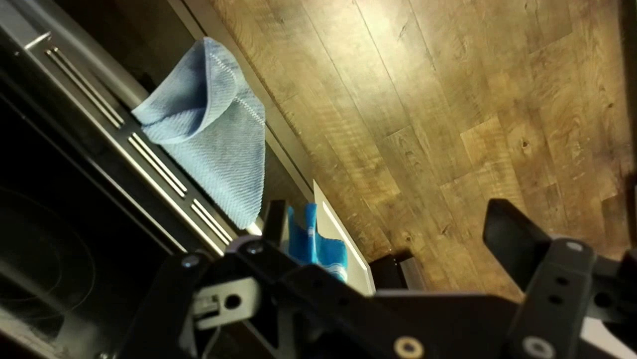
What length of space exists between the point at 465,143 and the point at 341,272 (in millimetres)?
929

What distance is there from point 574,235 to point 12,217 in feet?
6.77

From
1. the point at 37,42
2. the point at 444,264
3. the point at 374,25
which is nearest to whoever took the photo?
the point at 37,42

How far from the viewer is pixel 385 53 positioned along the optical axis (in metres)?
1.26

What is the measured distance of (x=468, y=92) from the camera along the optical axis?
1350 millimetres

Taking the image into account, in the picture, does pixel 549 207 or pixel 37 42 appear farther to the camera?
pixel 549 207

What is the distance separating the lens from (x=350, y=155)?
145.5cm

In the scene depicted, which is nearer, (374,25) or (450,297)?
(450,297)

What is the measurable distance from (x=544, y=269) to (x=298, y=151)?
47.32 inches

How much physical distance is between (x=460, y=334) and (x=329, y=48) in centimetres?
125.3

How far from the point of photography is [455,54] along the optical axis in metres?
1.28

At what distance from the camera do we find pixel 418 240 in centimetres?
170.4

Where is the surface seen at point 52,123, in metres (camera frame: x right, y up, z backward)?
(-0.273, 0.057, -0.371)

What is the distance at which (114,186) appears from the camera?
41.0cm

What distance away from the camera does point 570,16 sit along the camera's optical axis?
4.051 feet

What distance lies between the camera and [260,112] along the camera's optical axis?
743mm

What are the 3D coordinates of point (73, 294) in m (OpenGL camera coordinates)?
(-0.336, -0.155, -0.496)

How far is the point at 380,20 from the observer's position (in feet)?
3.95

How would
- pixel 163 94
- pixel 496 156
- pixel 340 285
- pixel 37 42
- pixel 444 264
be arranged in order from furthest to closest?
pixel 444 264 > pixel 496 156 > pixel 163 94 > pixel 37 42 > pixel 340 285

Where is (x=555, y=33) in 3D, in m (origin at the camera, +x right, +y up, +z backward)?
(0.810, 0.505, -1.261)

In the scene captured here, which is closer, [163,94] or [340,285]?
[340,285]

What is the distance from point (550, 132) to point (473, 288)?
2.886 ft
